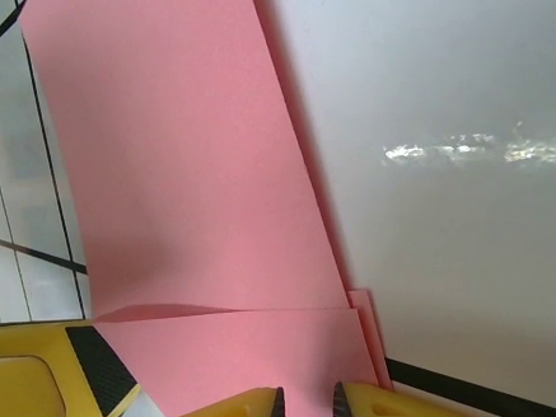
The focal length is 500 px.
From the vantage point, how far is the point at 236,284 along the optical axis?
0.113m

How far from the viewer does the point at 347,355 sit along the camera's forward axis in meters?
0.089

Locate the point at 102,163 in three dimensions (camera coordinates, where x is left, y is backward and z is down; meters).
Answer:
(0.055, -0.161, -0.014)

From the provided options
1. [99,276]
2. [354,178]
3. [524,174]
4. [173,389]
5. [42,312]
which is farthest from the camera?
[42,312]

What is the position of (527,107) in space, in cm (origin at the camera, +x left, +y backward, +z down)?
(-3.0, -6.0, -1.2)

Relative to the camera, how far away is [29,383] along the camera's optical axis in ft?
0.318

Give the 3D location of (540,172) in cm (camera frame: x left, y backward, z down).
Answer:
(-3.2, -6.0, -0.4)

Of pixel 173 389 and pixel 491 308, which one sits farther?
pixel 173 389

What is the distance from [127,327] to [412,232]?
104 millimetres

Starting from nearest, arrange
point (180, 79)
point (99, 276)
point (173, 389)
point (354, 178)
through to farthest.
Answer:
point (354, 178) → point (180, 79) → point (173, 389) → point (99, 276)

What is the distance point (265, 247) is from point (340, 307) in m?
0.021

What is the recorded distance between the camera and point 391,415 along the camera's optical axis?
7.6 cm

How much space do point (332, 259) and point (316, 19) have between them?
0.133 feet

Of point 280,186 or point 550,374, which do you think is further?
point 280,186

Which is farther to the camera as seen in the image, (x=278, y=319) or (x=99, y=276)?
(x=99, y=276)

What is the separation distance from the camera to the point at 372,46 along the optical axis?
0.247ft

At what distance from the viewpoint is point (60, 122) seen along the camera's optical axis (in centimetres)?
18.2

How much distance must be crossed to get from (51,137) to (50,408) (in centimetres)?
12.5

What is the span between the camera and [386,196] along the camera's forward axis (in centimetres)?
7.9

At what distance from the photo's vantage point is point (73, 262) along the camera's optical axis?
0.685 feet

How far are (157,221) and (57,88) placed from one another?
0.072 m

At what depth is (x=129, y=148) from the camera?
0.471ft
